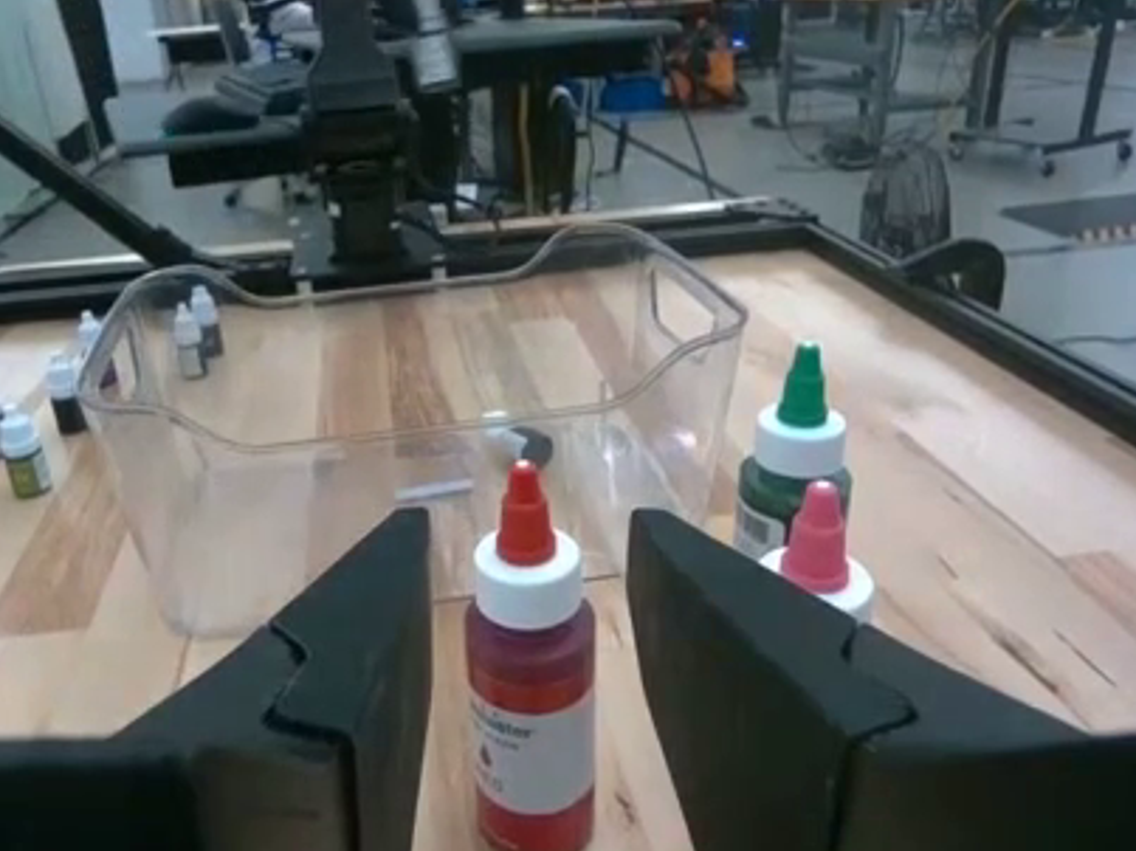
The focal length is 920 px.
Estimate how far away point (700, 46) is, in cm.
334.7
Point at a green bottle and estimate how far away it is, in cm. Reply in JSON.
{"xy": [799, 432], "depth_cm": 28.6}
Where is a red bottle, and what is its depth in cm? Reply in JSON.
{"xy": [531, 621], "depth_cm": 22.4}
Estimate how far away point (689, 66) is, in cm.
337.1
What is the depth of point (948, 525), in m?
0.398
